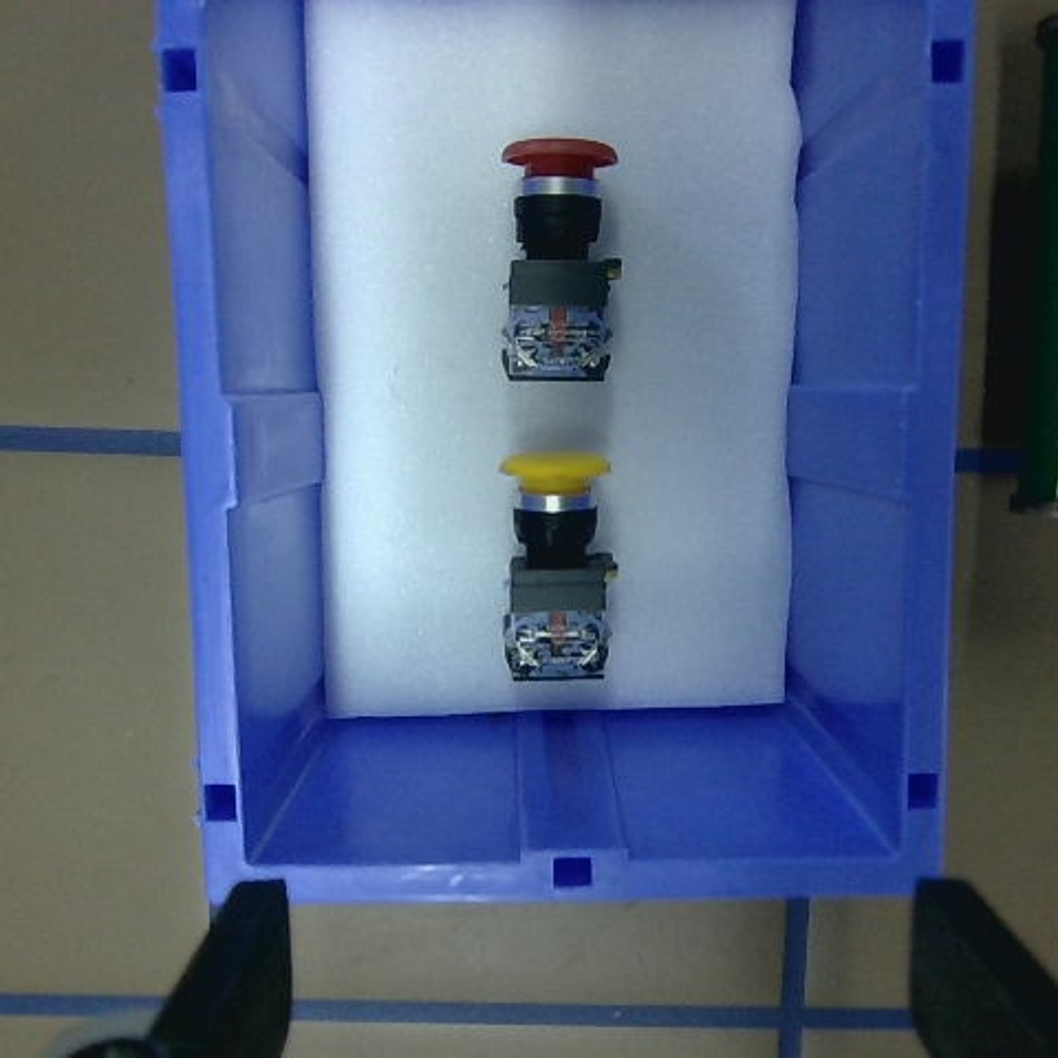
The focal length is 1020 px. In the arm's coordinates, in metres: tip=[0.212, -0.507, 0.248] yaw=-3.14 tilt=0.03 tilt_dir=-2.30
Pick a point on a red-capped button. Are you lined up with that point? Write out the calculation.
Red-capped button: pixel (552, 155)
Going straight down, the gripper lands at: (561, 649)
Error right in the picture ≈ -0.001 m
Error up in the picture ≈ 0.162 m
Picture right, in the arm's axes = (cos(yaw), sin(yaw)) = (cos(-3.14), sin(-3.14)) = (-1.000, -0.002)
Picture up, in the arm's axes = (-sin(yaw), cos(yaw)) = (0.002, -1.000)
Move = error right × picture right + error up × picture up = -0.001 × (-1.000, -0.002) + 0.162 × (0.002, -1.000) = (0.001, -0.162) m
New position = tip + move = (0.212, -0.507) + (0.001, -0.162) = (0.213, -0.669) m
Length of the move = √(0.001² + (-0.162)²) = 0.162 m
Lined up (within 0.02 m)? 0.162 ≥ 0.02, so no
